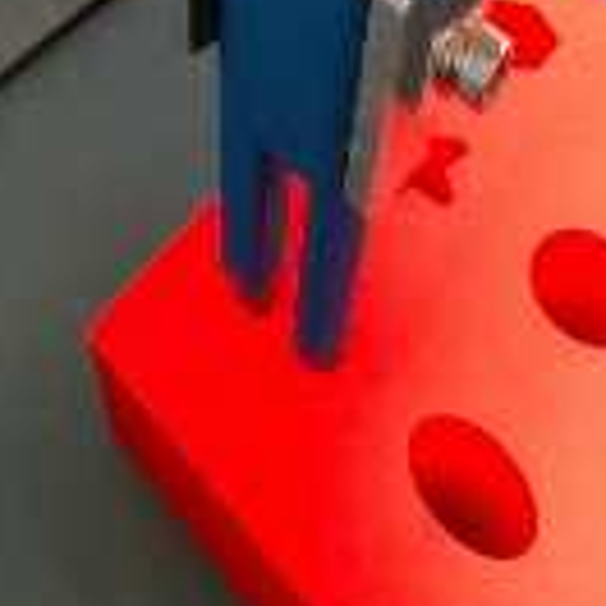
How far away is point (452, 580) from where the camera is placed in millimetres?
191

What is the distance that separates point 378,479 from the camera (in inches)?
7.98

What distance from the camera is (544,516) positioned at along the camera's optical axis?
20.0 cm

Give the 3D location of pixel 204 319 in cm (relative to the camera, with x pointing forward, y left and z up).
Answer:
(22.4, 3.1, -0.4)

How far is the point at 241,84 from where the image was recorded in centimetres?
14.9

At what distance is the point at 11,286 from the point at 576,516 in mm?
215

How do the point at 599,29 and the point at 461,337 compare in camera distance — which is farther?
the point at 599,29

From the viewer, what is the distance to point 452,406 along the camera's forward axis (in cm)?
21.3

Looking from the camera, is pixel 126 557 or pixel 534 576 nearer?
pixel 534 576

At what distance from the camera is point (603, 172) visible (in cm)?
25.7

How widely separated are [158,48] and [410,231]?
6.95 inches

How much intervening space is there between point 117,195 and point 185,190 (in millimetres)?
30

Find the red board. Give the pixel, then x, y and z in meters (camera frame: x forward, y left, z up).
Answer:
(589,511), at (0.201, -0.076, -0.041)

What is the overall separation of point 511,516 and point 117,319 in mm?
125

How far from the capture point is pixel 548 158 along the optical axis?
0.260 meters

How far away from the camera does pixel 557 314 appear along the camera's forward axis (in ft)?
0.873

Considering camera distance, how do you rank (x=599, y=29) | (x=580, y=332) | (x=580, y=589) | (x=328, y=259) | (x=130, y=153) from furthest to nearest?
(x=130, y=153) → (x=599, y=29) → (x=580, y=332) → (x=580, y=589) → (x=328, y=259)

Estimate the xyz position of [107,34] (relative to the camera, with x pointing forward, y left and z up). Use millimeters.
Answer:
(358, 101, 104)
